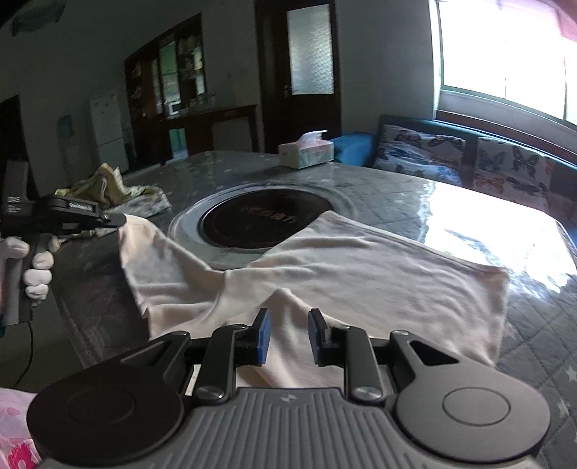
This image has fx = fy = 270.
- nearest pick (the white fridge at 106,134, the crumpled patterned cloth at 118,189): The crumpled patterned cloth.
- the round dark cooktop at 259,220 camera depth: 44.2 cm.
- lens-to-cream garment at 360,267 distance: 30.3 cm.
- the quilted table at 414,195 camera depth: 49.4 cm.
- the tissue box at 306,150 z-depth: 63.8 cm.
- point 481,190 distance to camera: 137.3 cm.
